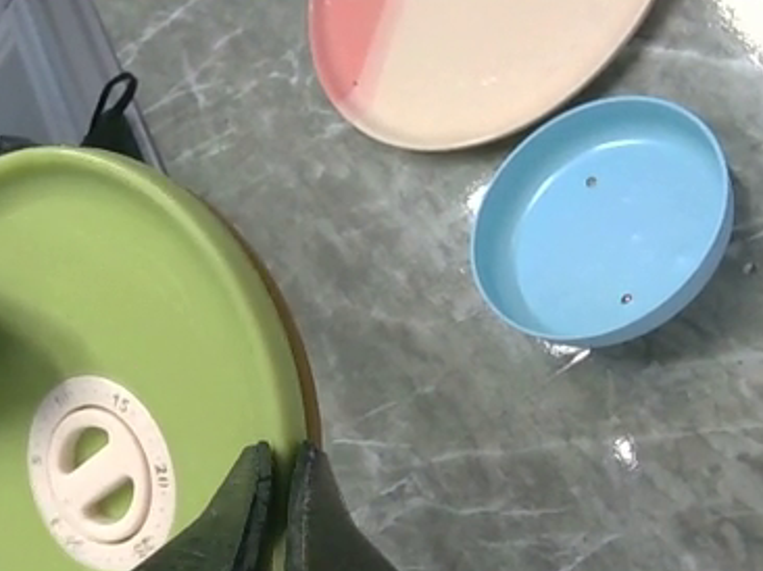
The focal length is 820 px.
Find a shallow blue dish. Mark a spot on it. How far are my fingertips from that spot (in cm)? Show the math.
Where the fingertips would meet: at (286, 466), depth ≈ 14.9 cm
Shallow blue dish: at (603, 219), depth ≈ 36.6 cm
Forward = object depth - fingertip depth = 36.6 - 14.9 = 21.7 cm
Right of the fingertips ≈ 13.4 cm
Down from the fingertips ≈ -8.3 cm
Straight-line distance = √(forward² + right² + down²) = √(21.7² + 13.4² + (-8.3)²) = 26.8 cm
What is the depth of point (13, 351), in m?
0.18
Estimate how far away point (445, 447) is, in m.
0.42
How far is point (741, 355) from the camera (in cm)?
33.6
